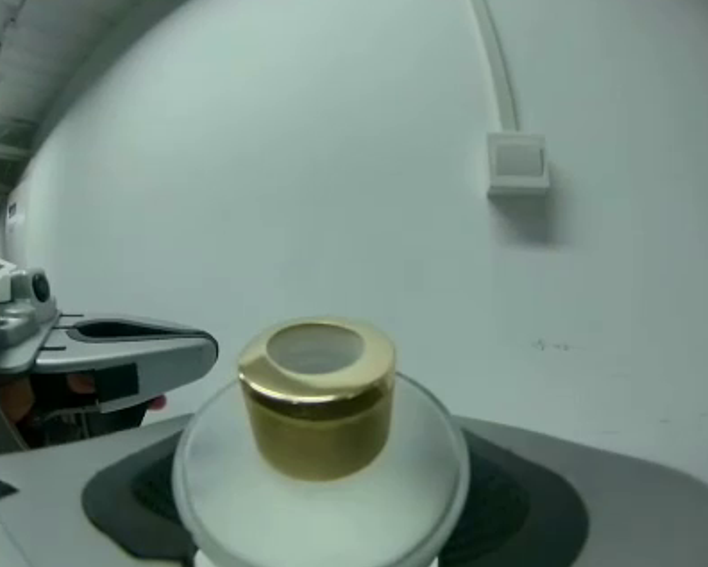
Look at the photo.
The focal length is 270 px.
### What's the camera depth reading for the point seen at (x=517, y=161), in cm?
32.2 cm

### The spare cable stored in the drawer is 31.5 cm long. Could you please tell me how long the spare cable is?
The spare cable is 31.5 cm long.

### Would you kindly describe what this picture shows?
A shiny gold, hollow-topped piece sits over a round, pale, frosted disc in front of a plain white wall, with a grey gripper-like device at the left.

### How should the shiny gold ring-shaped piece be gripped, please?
Gently, by its outer sides.

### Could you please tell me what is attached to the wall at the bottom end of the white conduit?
A white switch box is on the wall at the bottom end of the conduit.

